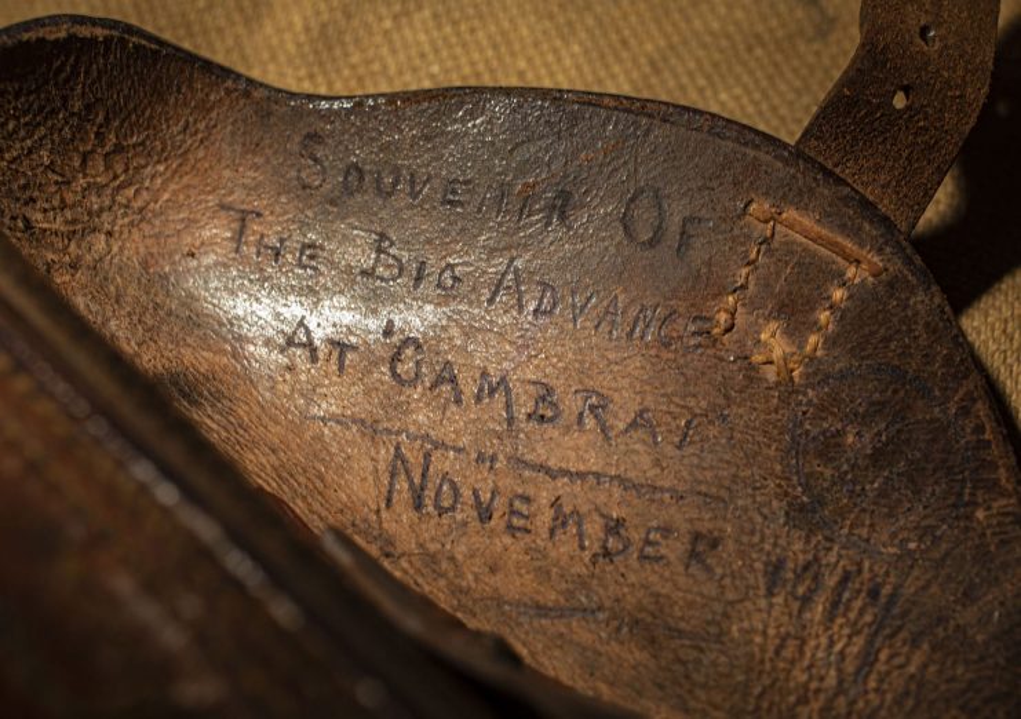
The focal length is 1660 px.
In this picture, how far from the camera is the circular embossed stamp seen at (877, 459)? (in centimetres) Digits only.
22.8
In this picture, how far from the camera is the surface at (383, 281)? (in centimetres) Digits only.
25.3
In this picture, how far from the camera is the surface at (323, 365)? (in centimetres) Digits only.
25.1
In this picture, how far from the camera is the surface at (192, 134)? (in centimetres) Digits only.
25.2
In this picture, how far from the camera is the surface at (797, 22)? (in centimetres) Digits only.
30.7
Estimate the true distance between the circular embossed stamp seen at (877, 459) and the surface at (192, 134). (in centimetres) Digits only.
11.2
